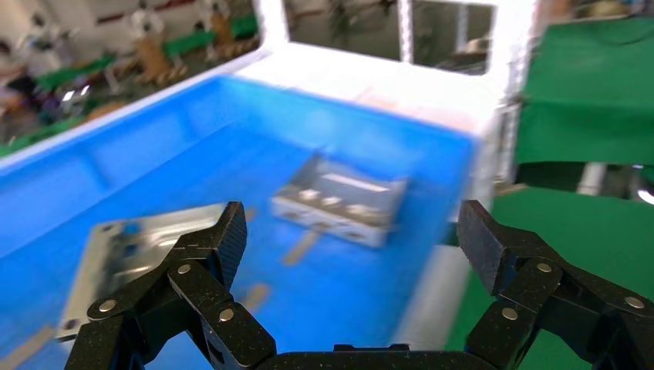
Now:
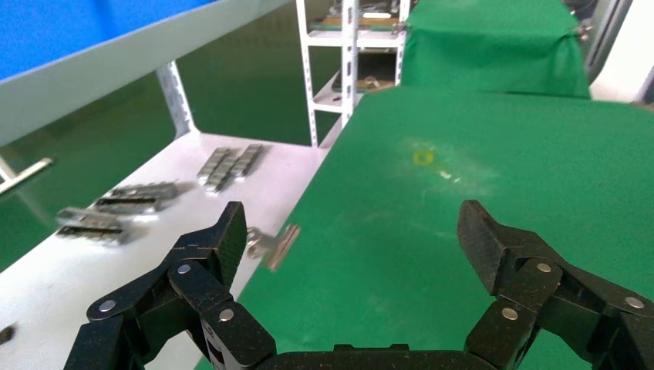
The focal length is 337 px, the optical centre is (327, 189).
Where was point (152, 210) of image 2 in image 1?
hidden
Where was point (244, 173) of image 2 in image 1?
hidden
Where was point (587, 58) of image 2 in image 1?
out of view
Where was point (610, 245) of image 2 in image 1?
out of view
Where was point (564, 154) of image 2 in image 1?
out of view
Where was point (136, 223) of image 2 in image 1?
hidden
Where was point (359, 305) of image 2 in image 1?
out of view
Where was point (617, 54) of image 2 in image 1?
out of view
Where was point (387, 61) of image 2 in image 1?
hidden
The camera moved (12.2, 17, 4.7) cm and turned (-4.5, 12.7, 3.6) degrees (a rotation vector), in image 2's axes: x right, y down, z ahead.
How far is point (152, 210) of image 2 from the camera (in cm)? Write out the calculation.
Match in image 1: hidden, so can't triangulate
Depth by eye ≈ 69.9 cm
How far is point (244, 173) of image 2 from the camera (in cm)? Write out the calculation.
Match in image 1: hidden, so can't triangulate
Depth by eye ≈ 79.0 cm
